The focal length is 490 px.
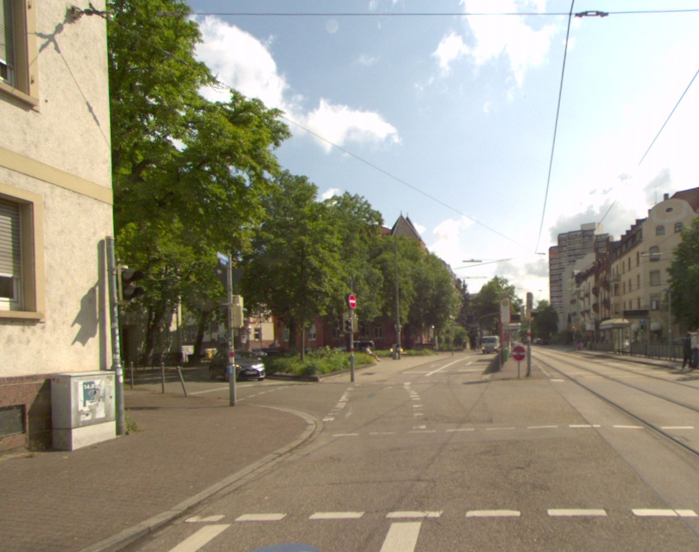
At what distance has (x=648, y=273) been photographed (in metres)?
62.2

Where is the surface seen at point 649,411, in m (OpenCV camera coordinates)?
(6.47, 2.81, 9.14)

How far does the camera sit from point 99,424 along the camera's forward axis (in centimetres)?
813

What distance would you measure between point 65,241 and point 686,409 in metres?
11.9

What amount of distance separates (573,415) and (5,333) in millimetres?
9342

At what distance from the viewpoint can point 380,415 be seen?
37.4 feet

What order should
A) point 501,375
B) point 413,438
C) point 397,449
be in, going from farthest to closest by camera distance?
1. point 501,375
2. point 413,438
3. point 397,449

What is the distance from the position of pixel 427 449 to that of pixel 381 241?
144ft

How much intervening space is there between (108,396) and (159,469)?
5.78 ft

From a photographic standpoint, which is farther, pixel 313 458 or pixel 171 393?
pixel 171 393

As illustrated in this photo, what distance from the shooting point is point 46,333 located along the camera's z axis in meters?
8.09

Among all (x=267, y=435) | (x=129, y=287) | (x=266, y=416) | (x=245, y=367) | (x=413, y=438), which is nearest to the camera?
(x=413, y=438)

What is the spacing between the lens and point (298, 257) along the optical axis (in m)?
34.7

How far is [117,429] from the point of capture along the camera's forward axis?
342 inches

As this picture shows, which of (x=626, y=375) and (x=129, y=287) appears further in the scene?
(x=626, y=375)

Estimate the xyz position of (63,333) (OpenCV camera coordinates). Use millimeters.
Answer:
(-4121, 947, 8328)

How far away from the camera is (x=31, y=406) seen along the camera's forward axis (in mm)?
7643

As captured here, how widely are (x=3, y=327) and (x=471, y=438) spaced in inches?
266

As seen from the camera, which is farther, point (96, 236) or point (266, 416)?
point (266, 416)

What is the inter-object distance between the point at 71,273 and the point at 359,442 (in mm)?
5199

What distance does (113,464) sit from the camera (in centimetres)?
747

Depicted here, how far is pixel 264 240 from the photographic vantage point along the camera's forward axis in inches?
1300

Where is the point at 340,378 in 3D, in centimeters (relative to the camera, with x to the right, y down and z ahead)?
(-18, 500, 2372)
